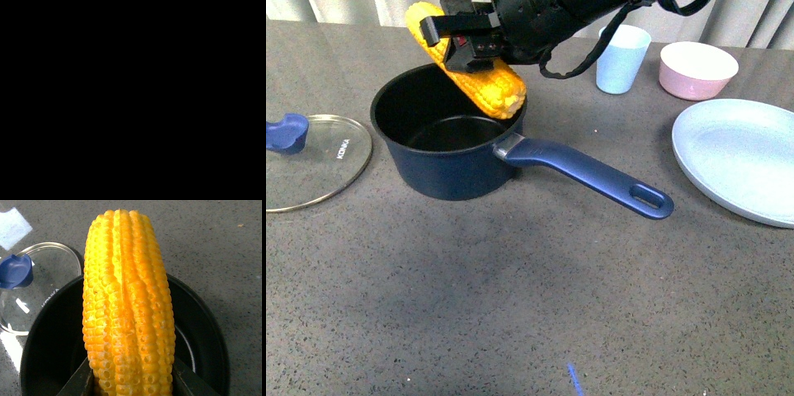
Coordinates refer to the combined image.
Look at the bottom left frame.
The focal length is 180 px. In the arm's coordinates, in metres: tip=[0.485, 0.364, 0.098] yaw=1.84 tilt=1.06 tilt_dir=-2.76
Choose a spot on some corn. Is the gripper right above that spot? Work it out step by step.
Corn: pixel (126, 315)
Going straight down, the gripper lands at: (129, 353)
Offset right in the image ≈ 0.003 m
Offset up in the image ≈ 0.006 m
Image right, in the arm's axes = (cos(yaw), sin(yaw)) = (cos(1.84), sin(1.84)) = (-0.266, 0.964)
Image up, in the arm's axes = (-sin(yaw), cos(yaw)) = (-0.964, -0.266)
Move = offset right × image right + offset up × image up = 0.003 × (-0.266, 0.964) + 0.006 × (-0.964, -0.266) = (-0.007, 0.001) m
Goal = tip + move = (0.485, 0.364) + (-0.007, 0.001) = (0.478, 0.365) m
Distance to move = √((-0.007)² + 0.001²) = 0.007 m
Lined up (within 0.02 m)? 0.007 < 0.02, so yes
